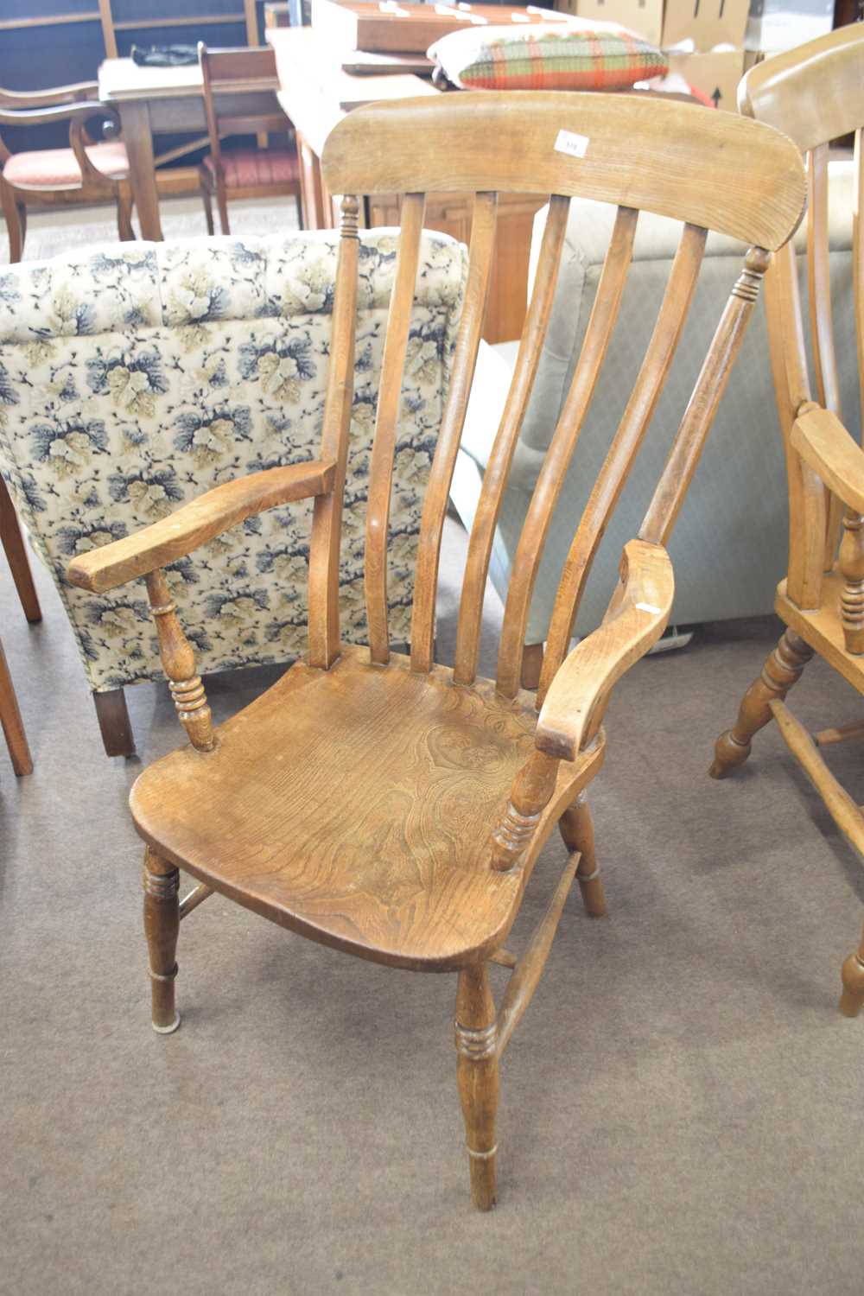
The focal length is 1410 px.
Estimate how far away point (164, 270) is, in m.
1.61
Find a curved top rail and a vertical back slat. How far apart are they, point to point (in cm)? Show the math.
Curved top rail: at (578, 157), depth ≈ 145.6 cm
Vertical back slat: at (508, 440), depth ≈ 155.1 cm
Difference across the image ≈ 28.6 cm
Depth difference = 155.1 − 145.6 = 9.5 cm
Total distance = √(difference across the image² + depth difference²) = √(28.6² + 9.5²) = 30.1 cm
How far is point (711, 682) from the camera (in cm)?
223.7
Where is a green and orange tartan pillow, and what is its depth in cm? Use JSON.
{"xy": [548, 57], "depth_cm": 235.6}
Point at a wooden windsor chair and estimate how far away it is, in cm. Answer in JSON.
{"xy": [419, 738], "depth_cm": 156.4}
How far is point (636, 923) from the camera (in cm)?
181.7
